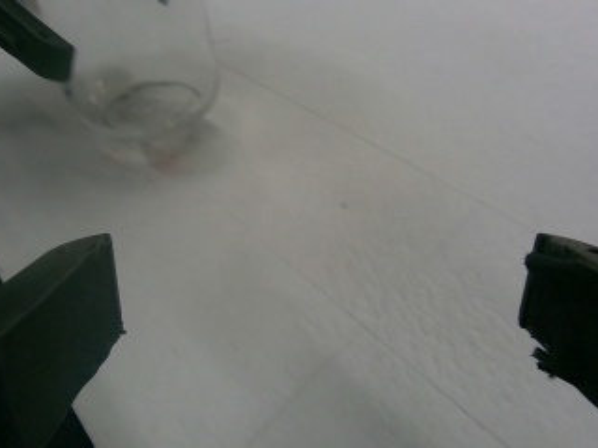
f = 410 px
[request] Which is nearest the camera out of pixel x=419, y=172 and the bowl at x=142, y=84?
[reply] pixel x=419, y=172
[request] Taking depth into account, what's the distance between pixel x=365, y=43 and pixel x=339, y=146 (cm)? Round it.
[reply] 12
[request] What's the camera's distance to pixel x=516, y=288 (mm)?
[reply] 186
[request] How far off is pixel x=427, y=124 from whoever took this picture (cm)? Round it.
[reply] 26
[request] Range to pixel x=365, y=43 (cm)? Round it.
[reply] 32
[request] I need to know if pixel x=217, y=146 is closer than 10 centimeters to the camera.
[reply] no
